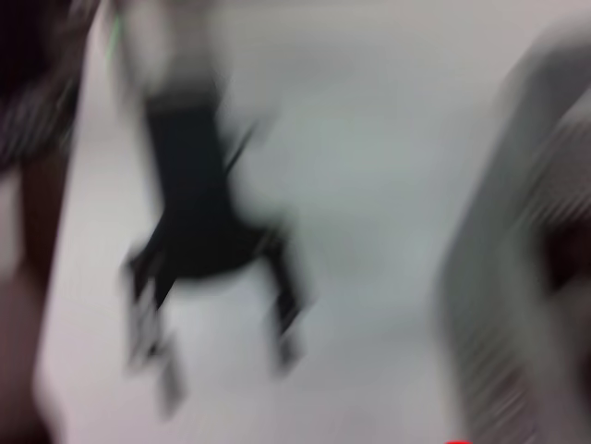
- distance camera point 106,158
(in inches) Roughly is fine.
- 19 in
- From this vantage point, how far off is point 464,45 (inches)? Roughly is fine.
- 21 in
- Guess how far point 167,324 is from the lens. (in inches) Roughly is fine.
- 17 in
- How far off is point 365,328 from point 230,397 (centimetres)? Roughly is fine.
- 11 cm
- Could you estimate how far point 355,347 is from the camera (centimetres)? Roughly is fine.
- 41 cm
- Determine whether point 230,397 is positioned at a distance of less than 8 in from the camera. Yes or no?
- no
